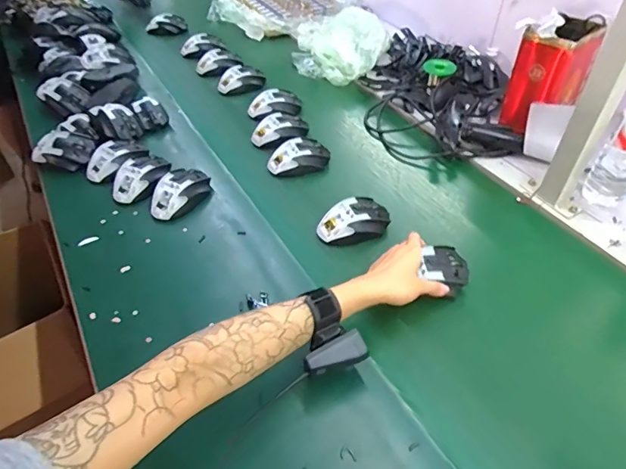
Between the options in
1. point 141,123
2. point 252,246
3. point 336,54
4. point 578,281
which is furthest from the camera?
point 336,54

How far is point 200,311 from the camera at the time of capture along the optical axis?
1.998ft

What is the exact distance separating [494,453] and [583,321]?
29.9 cm

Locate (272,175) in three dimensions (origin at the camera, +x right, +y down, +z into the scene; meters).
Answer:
(-0.076, -0.108, 0.812)

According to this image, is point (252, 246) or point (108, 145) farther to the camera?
point (108, 145)

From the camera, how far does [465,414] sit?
0.87 meters

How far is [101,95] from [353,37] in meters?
0.58

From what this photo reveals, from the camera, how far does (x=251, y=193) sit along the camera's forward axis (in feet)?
2.68

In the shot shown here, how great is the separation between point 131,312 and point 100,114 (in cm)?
45.2

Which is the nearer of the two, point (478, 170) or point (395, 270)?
point (395, 270)

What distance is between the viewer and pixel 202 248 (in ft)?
2.21

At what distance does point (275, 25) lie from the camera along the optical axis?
48.12 inches

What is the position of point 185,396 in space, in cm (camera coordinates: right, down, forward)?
(-11.5, 14.6, 39.6)

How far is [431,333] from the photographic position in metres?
0.90

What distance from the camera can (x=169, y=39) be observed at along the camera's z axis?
50.51 inches

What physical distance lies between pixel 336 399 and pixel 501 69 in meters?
0.87

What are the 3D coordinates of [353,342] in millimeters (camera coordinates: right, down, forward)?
(45, 118, 483)

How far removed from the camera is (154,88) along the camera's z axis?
40.41 inches

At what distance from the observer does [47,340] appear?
975mm

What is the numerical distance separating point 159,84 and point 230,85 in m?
0.16

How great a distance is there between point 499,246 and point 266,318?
568 mm

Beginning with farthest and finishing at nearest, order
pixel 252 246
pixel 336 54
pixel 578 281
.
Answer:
pixel 336 54 → pixel 578 281 → pixel 252 246

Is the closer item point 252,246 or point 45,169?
point 252,246
